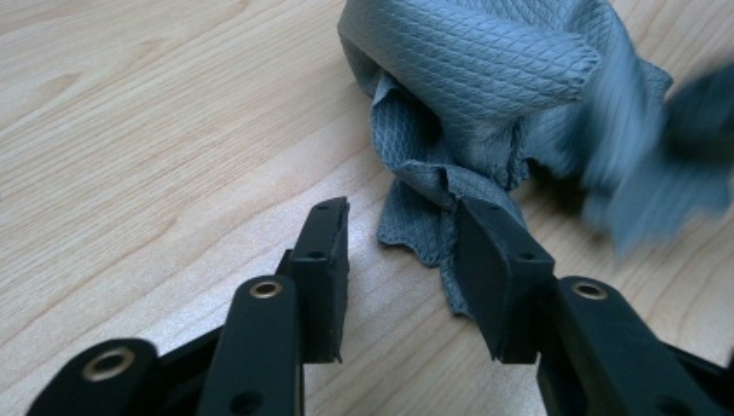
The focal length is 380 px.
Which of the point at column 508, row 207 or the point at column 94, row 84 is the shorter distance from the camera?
The point at column 508, row 207.
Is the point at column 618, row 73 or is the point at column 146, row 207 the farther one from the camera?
The point at column 146, row 207.
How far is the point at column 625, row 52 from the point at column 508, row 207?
Around 4.9 cm.
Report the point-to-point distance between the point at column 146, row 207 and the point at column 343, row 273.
Around 7.9 cm.
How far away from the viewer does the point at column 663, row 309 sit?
Around 10.5 cm.
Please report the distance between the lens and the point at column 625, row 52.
Around 9.5 cm.
